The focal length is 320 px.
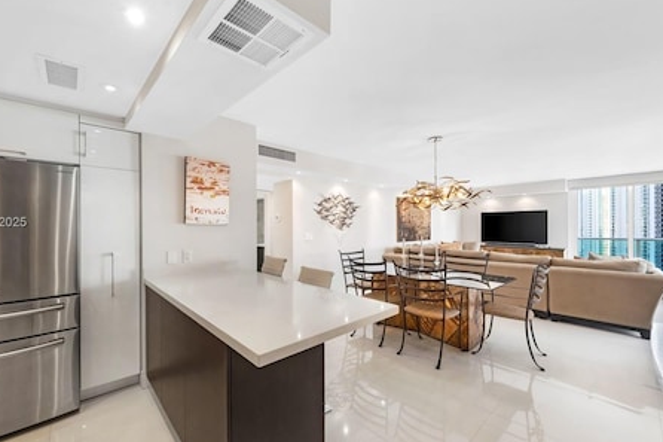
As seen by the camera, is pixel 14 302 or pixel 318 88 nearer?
pixel 14 302

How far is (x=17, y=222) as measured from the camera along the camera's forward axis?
197 centimetres

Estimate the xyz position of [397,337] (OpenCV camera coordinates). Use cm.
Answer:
(76, 139, 384)

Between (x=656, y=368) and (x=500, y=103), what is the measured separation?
2857 millimetres

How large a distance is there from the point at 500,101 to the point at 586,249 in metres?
7.67

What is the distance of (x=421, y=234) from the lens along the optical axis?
8.11 m

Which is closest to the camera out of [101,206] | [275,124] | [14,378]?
[14,378]

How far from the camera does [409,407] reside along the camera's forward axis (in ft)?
7.72

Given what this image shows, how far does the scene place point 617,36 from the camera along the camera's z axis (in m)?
2.11

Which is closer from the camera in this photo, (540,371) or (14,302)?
(14,302)

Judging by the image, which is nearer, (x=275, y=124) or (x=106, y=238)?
(x=106, y=238)

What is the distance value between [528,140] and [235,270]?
4.22 m

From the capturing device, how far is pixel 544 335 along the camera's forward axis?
13.1 feet

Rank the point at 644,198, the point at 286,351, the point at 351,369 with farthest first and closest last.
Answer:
the point at 644,198 → the point at 351,369 → the point at 286,351

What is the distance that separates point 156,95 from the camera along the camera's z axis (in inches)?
77.2

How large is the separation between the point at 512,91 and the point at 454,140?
5.02 feet

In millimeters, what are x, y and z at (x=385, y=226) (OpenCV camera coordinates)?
(1163, 135, 7245)

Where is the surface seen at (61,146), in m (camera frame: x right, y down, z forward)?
(-2.04, -0.56, 2.25)

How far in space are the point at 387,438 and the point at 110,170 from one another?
9.32 feet

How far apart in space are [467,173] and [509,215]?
10.1 ft

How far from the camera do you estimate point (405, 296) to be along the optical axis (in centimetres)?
345

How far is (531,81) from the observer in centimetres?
272

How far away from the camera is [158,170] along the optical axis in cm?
272
